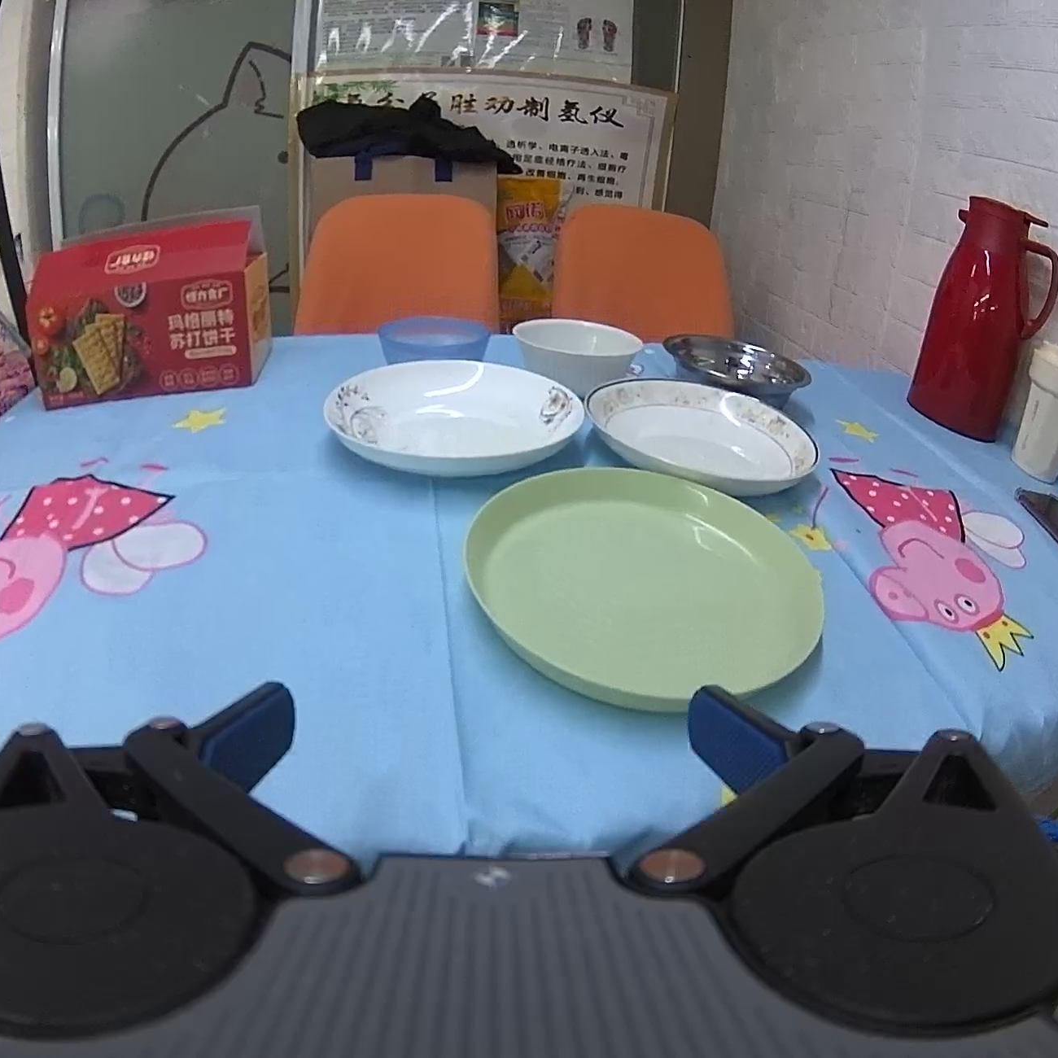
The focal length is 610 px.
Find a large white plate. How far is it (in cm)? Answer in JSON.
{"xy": [427, 417], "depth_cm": 45.2}
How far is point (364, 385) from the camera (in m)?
0.441
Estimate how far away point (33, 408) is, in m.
0.463
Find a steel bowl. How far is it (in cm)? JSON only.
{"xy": [780, 373], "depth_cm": 51.6}
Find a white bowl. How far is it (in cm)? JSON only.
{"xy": [562, 361], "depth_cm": 47.4}
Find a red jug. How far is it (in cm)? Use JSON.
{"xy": [978, 325], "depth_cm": 50.0}
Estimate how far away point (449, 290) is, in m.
0.984
